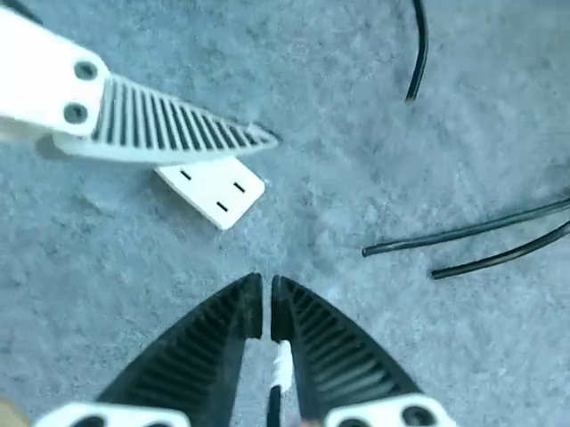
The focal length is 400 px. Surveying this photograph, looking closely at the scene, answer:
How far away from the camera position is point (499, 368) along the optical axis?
0.771 feet

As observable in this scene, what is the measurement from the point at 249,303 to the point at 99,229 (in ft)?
0.409

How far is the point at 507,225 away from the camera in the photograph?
0.231m

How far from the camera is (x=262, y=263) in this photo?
21.5cm

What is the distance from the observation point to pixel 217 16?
212mm

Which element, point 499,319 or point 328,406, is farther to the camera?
point 499,319

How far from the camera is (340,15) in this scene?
0.220m

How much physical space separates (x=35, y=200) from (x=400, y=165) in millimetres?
191

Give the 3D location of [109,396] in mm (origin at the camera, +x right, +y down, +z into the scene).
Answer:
(-37, 37, 81)

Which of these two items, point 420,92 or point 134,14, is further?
point 420,92

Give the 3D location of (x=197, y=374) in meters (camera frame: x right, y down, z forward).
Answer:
(-0.021, 0.035, 0.088)

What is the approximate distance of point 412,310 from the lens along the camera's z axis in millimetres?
227

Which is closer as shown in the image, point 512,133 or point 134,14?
point 134,14

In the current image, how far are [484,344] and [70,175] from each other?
9.58 inches

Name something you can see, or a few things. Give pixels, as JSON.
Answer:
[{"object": "plug cord", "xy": [282, 366]}]

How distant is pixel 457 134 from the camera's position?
9.04 inches

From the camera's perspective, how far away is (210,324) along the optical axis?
0.341 feet

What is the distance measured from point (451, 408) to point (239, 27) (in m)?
0.243
